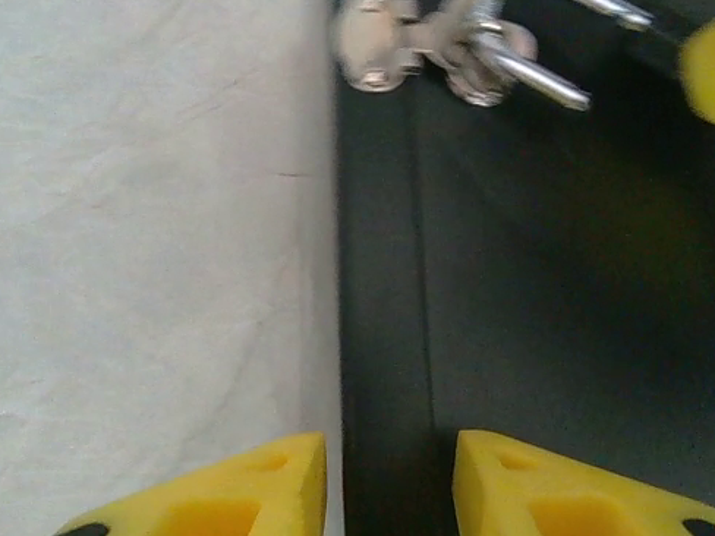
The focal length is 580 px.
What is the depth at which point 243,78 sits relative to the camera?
29.9cm

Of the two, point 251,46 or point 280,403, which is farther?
point 251,46

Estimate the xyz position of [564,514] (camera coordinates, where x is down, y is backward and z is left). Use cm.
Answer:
(3.1, -7.1, -2.6)

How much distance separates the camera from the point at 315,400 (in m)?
0.266

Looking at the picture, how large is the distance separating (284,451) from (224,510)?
0.046ft

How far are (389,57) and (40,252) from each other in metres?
0.227

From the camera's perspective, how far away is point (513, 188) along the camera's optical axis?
10.9 cm

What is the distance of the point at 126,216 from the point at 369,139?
20.5cm

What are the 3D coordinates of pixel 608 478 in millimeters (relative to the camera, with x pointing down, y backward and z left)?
(27, -72, -32)

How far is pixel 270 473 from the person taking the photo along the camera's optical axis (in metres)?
0.078

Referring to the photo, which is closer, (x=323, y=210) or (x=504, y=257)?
(x=504, y=257)

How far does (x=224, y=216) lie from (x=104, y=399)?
0.319 ft

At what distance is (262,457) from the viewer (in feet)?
0.272

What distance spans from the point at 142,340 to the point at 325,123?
0.138m

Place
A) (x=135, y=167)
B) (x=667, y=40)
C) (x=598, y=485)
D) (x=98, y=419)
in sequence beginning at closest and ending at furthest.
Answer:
(x=598, y=485) < (x=667, y=40) < (x=98, y=419) < (x=135, y=167)

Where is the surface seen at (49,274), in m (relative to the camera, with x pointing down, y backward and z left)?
(0.003, -0.268, 0.140)

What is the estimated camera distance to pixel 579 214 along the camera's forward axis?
11.1 cm

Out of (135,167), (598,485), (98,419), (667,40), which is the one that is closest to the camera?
(598,485)

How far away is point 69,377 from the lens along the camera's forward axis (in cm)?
25.9

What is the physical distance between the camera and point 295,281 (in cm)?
27.7

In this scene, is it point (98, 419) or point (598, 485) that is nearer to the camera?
point (598, 485)

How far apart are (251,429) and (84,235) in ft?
0.390

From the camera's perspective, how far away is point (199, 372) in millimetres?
264
